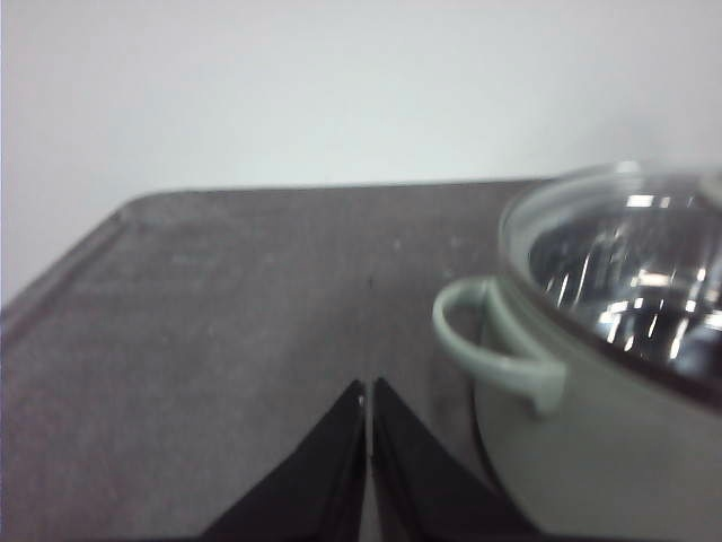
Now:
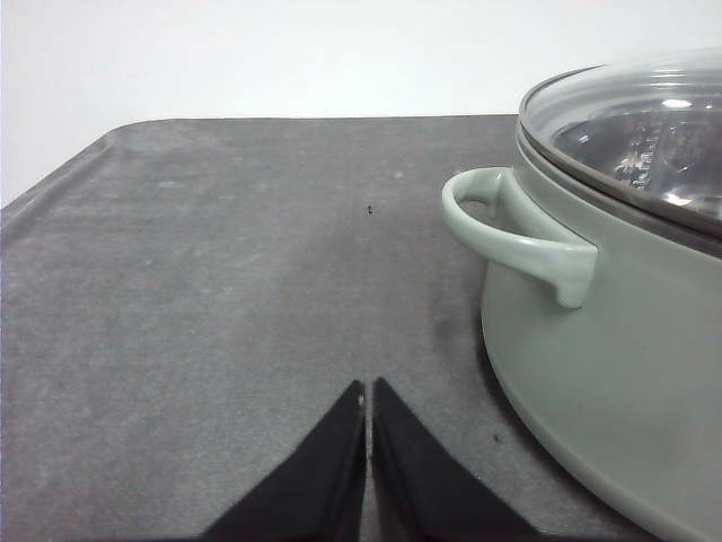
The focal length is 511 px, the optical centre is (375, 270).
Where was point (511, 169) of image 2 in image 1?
[494, 280]
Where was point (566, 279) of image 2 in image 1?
[541, 394]
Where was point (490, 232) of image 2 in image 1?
[474, 350]
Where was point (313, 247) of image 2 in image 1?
[317, 323]
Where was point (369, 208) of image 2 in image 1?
[370, 280]
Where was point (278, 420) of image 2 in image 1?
hidden
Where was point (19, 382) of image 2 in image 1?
[49, 466]
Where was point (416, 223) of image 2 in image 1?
[414, 296]
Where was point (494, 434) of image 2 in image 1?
hidden
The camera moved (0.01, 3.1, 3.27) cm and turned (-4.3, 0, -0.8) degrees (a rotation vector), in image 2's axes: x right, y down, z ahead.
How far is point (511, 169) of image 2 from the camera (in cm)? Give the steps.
Same point in image 1: (494, 280)
Lens distortion: small
Without the rotation = (494, 280) rotated by (4.3, 0, 0.8) degrees = (494, 243)
Disparity in y = 243 - 169 = 74 px
Pixels from centre = 243 - 270 = -27 px
Depth = (focal length * move down - pixels from centre * move ahead) / disparity = (511 * 3.1 - (-27) * 3.27) / 74 = (1584.1 - (-88.29)) / 74 = 1672.39 / 74 = 22.6 cm
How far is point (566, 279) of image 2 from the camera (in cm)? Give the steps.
Same point in image 1: (541, 394)
Lens distortion: small
Without the rotation = (541, 394) rotated by (4.3, 0, 0.8) degrees = (537, 356)
Disparity in y = 356 - 279 = 77 px
Pixels from centre = 356 - 270 = 86 px
Depth = (focal length * move down - pixels from centre * move ahead) / disparity = (511 * 3.1 - 86 * 3.27) / 77 = (1584.1 - 281.22) / 77 = 1302.88 / 77 = 16.9 cm
